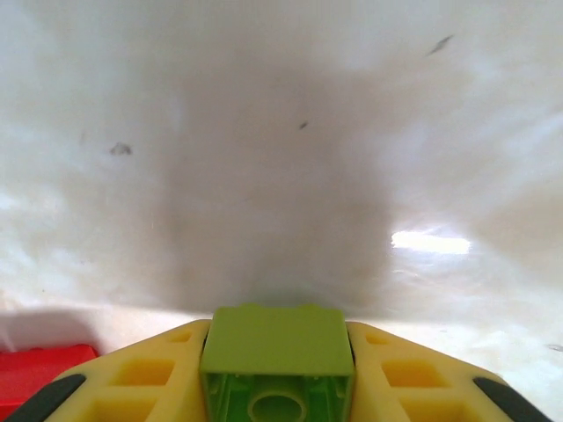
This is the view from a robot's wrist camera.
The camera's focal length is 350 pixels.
In camera coordinates, the lime green lego located at [277, 347] has a depth of 3 inches.
The distance between the lens and the spot at [534, 251] is 4 inches.
Going straight from the spot at [28, 244] to the lime green lego located at [277, 347] covers 3 inches.
In this image, the depth of the spot at [433, 316] is roughly 4 inches.
The spot at [259, 122] appears at a camera distance of 3 inches.
A string stretched from the spot at [116, 120] to the spot at [433, 316] would measure 4 inches.
The spot at [28, 244] has a depth from the camera of 4 inches.
